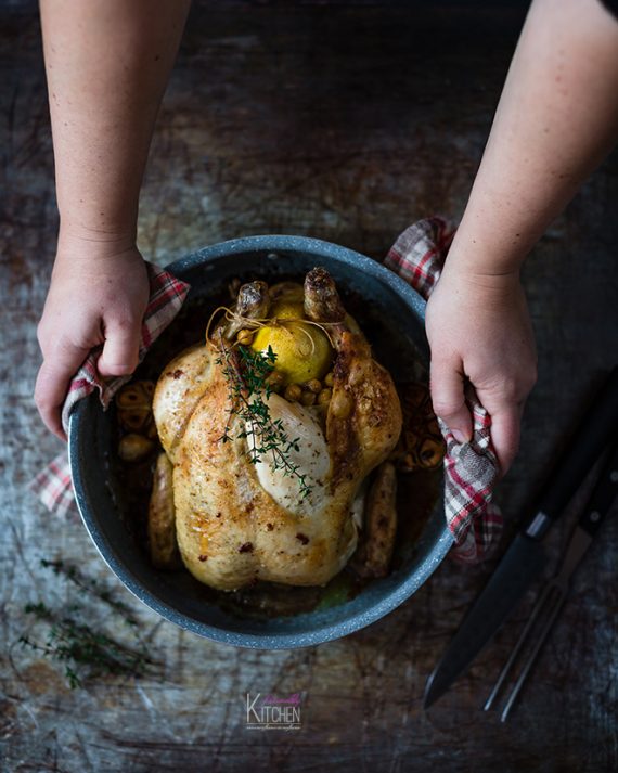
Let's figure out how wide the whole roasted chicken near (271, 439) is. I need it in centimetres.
About 15.3 cm
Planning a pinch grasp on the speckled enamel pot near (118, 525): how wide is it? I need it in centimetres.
About 28.7 cm
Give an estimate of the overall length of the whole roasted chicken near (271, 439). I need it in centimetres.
About 22.1 cm
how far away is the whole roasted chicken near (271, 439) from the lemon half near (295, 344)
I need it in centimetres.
About 7.0 cm
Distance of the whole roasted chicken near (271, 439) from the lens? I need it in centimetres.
About 72.4 cm
